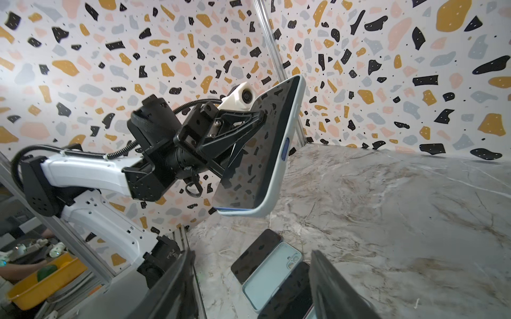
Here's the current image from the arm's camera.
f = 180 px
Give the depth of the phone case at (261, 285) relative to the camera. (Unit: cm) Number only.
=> 40.4
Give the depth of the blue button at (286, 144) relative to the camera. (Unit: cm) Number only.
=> 14.9
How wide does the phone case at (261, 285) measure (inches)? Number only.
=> 2.6
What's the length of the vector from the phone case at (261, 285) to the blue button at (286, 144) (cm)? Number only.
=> 37.9
